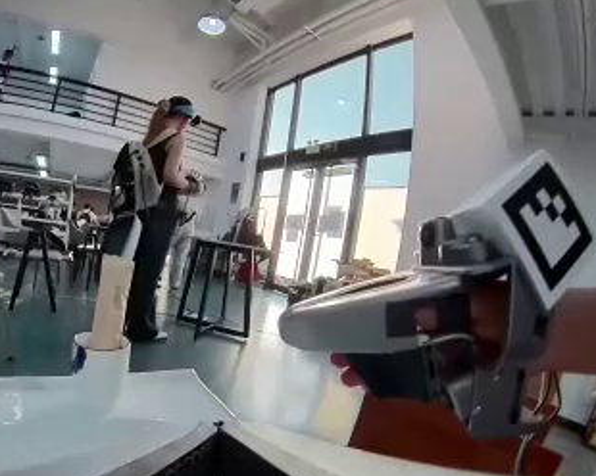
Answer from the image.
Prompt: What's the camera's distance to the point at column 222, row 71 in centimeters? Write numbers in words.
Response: six hundred sixty-four centimetres

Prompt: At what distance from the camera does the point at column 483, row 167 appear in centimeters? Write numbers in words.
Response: three hundred ten centimetres

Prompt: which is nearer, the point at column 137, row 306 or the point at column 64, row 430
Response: the point at column 64, row 430

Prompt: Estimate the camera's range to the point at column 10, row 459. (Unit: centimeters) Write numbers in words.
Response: fourteen centimetres

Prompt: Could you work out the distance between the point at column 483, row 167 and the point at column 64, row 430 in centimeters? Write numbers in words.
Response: three hundred eighty-three centimetres

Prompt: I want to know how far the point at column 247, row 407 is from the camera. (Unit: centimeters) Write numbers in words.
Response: one hundred eighteen centimetres

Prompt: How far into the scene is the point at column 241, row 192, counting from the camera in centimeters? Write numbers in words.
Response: six hundred seventeen centimetres

